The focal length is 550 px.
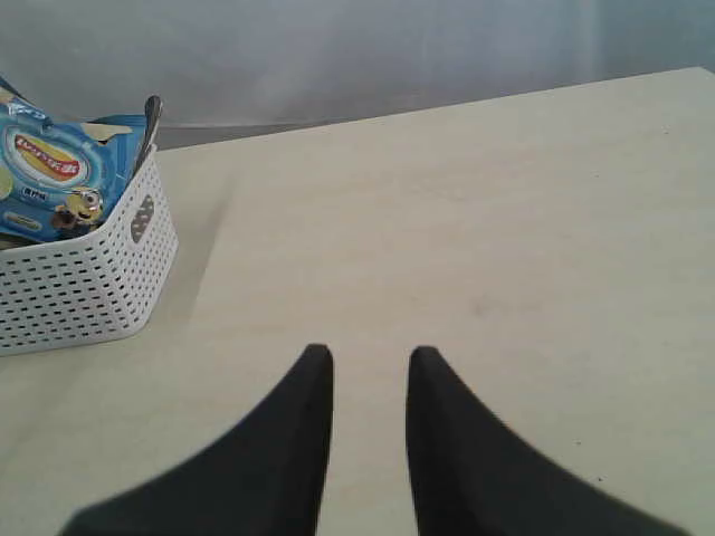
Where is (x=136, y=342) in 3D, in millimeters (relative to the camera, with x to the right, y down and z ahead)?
(-158, 70, 398)

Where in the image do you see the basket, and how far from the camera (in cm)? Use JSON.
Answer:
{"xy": [79, 289], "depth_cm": 36.5}

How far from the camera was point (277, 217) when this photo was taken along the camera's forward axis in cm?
51.2

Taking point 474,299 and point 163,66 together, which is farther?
point 163,66

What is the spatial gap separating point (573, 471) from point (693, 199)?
0.917ft

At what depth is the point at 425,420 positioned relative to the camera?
0.095 metres

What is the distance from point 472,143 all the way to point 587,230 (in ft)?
0.605

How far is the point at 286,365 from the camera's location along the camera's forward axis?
0.360 metres

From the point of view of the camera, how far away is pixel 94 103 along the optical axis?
0.927 metres

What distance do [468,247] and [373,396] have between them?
159 millimetres

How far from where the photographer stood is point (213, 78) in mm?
920

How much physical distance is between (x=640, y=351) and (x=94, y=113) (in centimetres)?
90.7

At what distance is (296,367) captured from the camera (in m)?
0.102

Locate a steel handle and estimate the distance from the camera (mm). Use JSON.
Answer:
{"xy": [150, 124], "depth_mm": 446}

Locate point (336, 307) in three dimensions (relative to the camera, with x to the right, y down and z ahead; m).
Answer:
(-0.014, 0.045, 0.398)

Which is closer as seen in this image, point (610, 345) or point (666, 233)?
point (610, 345)

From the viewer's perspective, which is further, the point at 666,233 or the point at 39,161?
the point at 666,233

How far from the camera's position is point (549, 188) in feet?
1.611

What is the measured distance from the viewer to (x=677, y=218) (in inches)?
16.95
